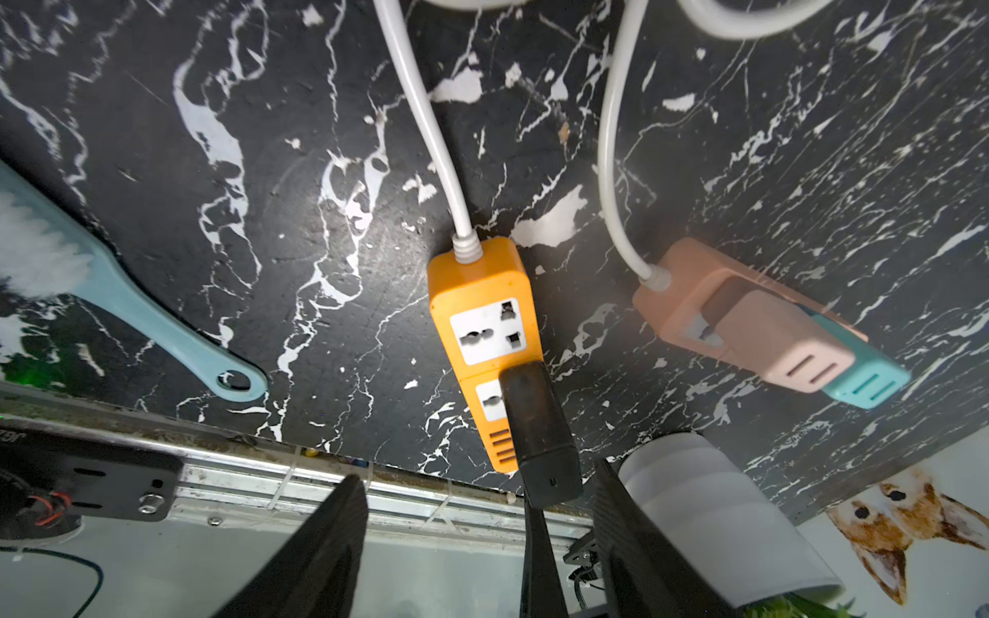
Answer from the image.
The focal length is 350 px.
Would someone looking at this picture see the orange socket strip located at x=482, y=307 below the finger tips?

no

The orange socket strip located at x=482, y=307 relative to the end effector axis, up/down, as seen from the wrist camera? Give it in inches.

0.5 in up

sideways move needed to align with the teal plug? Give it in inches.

7.3 in to the right

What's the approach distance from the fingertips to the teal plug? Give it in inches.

2.7 in

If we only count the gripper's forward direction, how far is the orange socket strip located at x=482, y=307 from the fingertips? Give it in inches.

3.2 in

